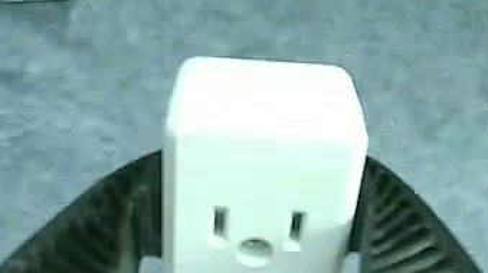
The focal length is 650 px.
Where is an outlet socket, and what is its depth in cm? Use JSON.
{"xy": [262, 128], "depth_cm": 10.5}
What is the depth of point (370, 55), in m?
0.27
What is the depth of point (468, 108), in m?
0.28
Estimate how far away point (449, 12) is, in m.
0.27
